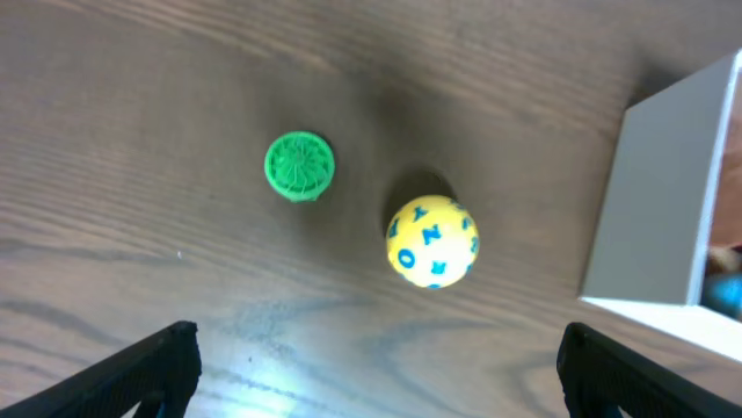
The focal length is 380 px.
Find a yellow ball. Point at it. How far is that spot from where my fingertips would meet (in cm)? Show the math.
Where the fingertips would meet: at (370, 342), depth ≈ 9.5 cm
Yellow ball: at (431, 232), depth ≈ 24.7 cm
Ahead = object depth - fingertip depth = 24.7 - 9.5 = 15.2 cm
Right of the fingertips ≈ 3.8 cm
Down from the fingertips ≈ -1.8 cm
Straight-line distance = √(ahead² + right² + down²) = √(15.2² + 3.8² + (-1.8)²) = 15.8 cm
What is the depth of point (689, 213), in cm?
24.1
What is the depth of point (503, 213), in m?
0.32
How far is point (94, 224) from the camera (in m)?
0.28
